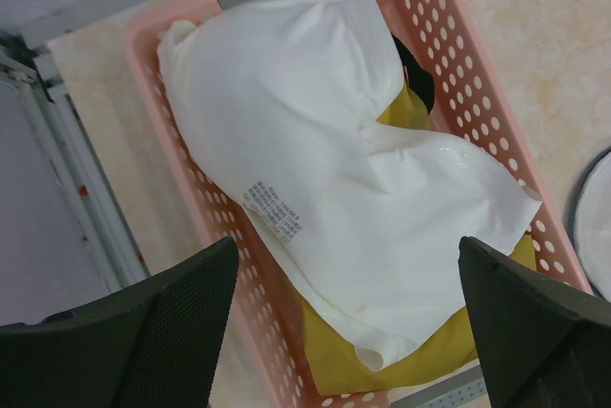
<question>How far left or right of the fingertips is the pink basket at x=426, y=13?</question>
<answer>right 5.7 centimetres</answer>
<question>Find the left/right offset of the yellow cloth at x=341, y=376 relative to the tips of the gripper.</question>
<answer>left 0.5 centimetres</answer>
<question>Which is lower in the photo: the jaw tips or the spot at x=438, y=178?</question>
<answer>the jaw tips</answer>
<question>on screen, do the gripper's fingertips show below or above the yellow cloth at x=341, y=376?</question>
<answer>above</answer>
